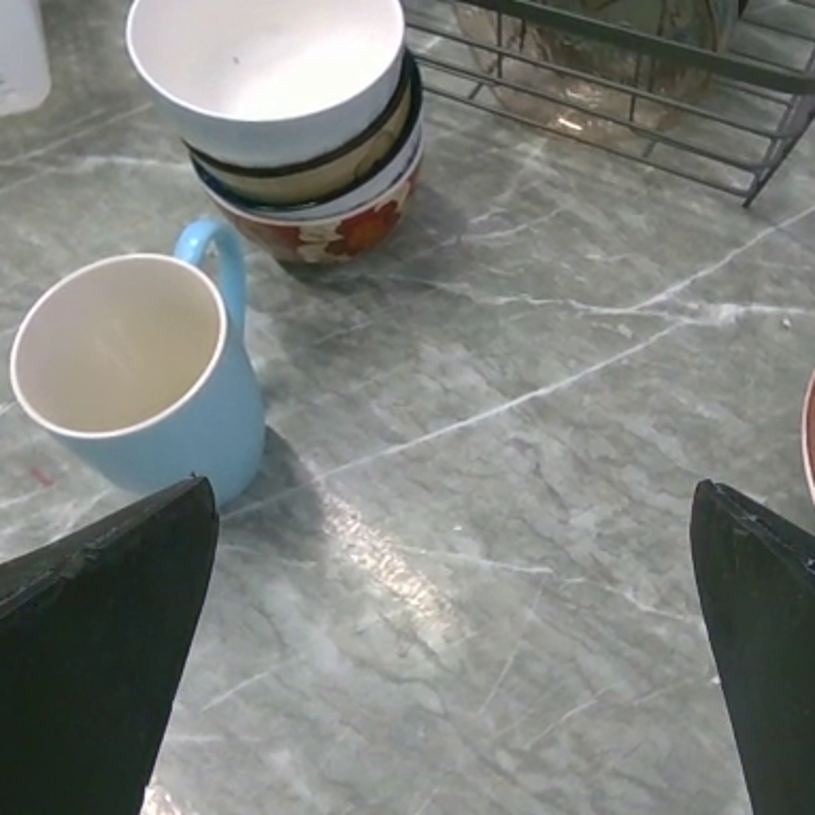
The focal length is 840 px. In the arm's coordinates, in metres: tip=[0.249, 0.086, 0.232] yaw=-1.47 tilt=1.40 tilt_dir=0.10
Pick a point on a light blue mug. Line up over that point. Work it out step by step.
Light blue mug: at (128, 364)
Where the gripper would land: (484, 716)
Offset right in the picture ≈ -0.151 m
Offset up in the picture ≈ 0.133 m
Picture right, in the arm's axes = (cos(yaw), sin(yaw)) = (cos(-1.47), sin(-1.47)) = (0.101, -0.995)
Picture up, in the arm's axes = (-sin(yaw), cos(yaw)) = (0.995, 0.101)
Move = offset right × picture right + offset up × picture up = -0.151 × (0.101, -0.995) + 0.133 × (0.995, 0.101) = (0.117, 0.164) m
Goal = tip + move = (0.249, 0.086) + (0.117, 0.164) = (0.366, 0.250) m
Length of the move = √(0.117² + 0.164²) = 0.201 m
Lined up before moving (within 0.02 m)? 0.201 ≥ 0.02, so no
